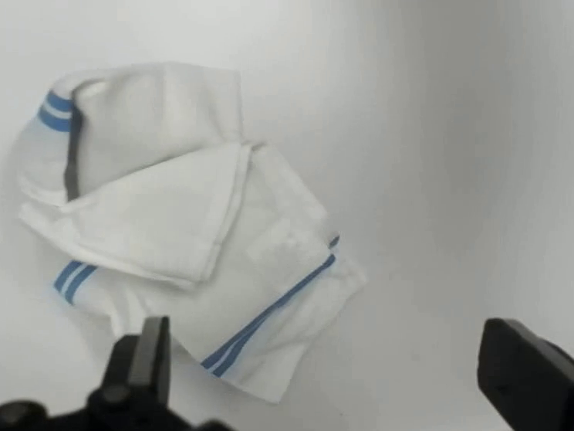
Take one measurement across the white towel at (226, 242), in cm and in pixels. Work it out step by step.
Real size ≈ 30.8 cm
Endpoints: (42, 108), (331, 319)
Apparent size = sqrt((331 - 42)^2 + (319 - 108)^2) = 358 px
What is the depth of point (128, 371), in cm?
13.0
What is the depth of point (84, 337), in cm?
57.1
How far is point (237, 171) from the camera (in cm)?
41.7
